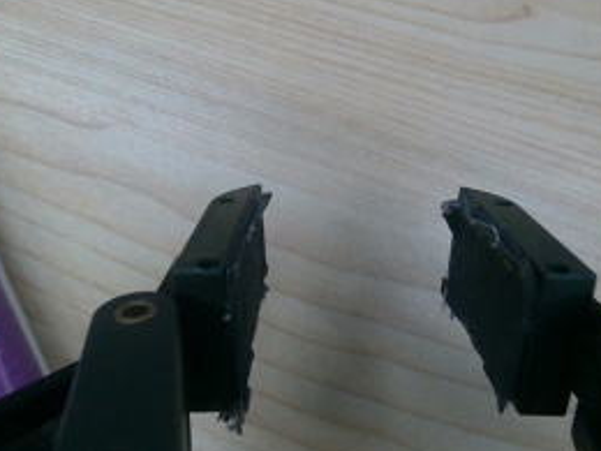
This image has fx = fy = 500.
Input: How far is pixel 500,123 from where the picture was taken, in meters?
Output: 0.159 m
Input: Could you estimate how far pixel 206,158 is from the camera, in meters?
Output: 0.151 m
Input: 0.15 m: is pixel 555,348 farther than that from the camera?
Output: no
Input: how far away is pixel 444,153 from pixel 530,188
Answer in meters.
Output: 0.028 m
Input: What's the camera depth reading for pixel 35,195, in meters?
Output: 0.146 m
